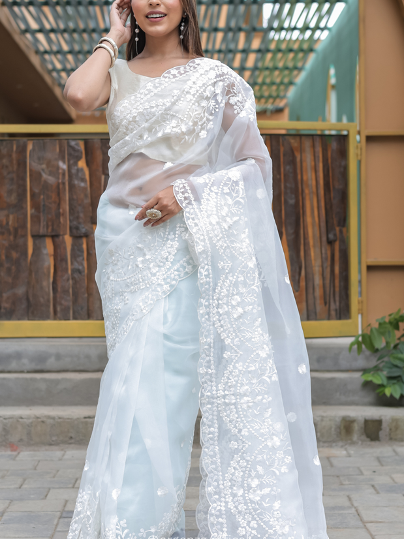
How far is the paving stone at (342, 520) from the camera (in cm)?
289.5
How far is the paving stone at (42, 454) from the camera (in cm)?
396.3
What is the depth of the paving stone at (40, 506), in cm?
311.9
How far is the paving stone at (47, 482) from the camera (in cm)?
346.1
